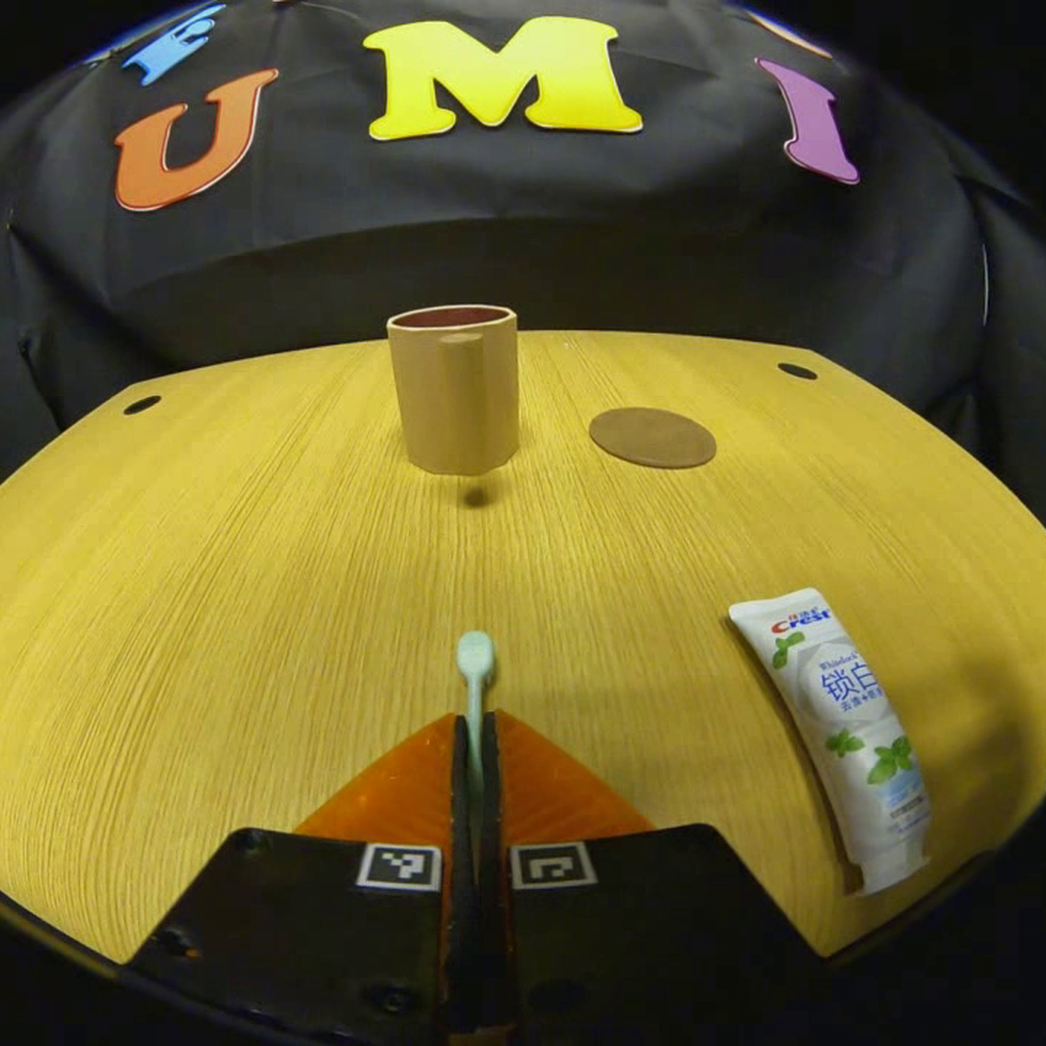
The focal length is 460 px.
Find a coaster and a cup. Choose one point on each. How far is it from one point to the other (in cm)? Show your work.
Coaster: pixel (653, 438), depth ≈ 28.9 cm
Cup: pixel (454, 339), depth ≈ 18.9 cm
Difference in the image plane ≈ 13.0 cm
Depth difference = 28.9 - 18.9 = 10.0 cm
Total distance = √(difference in the image plane² + depth difference²) = √(13.0² + 10.0²) = 16.4 cm
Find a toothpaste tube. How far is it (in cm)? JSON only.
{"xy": [835, 696], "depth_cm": 11.6}
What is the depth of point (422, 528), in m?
0.232
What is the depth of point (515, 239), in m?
0.441
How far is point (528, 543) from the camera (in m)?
0.219
